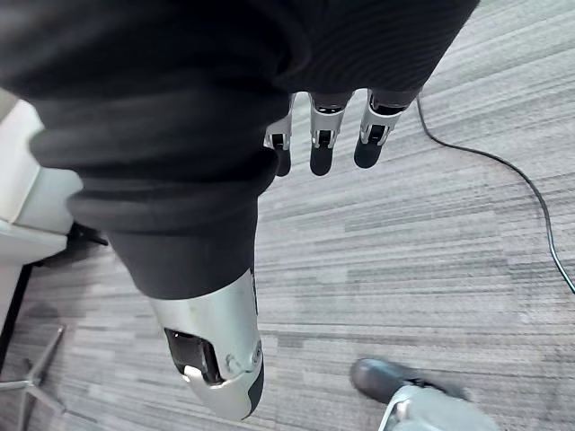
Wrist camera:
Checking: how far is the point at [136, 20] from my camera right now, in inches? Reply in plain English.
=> The point at [136, 20] is at a depth of 1.5 in.
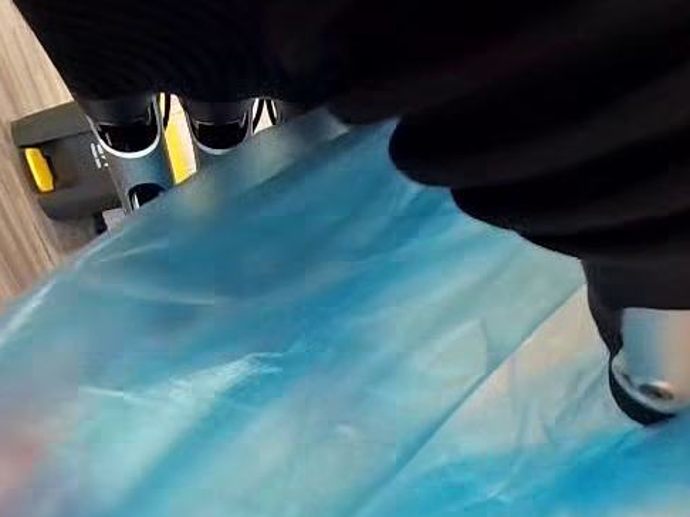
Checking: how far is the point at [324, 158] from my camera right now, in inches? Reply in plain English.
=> The point at [324, 158] is at a depth of 4.5 in.
